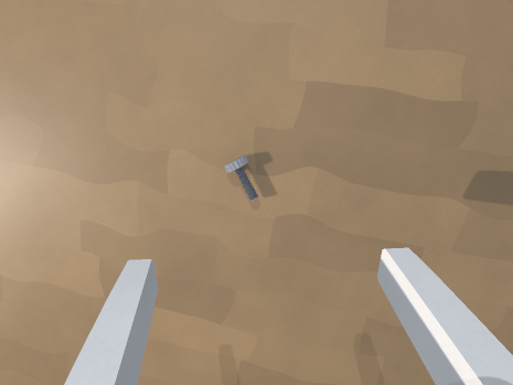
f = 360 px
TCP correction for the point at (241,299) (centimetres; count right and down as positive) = -0.3, 7.6
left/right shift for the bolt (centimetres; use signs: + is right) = -0.3
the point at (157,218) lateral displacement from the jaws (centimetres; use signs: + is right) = -4.9
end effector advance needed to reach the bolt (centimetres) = 8.1
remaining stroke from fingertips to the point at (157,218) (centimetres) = 8.8
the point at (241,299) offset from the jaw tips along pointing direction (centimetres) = 7.0
